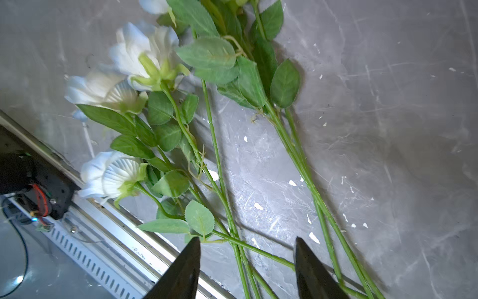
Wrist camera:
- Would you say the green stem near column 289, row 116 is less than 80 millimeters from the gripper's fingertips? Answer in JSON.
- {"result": false}
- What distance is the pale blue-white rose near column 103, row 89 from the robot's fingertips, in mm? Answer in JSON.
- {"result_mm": 223}
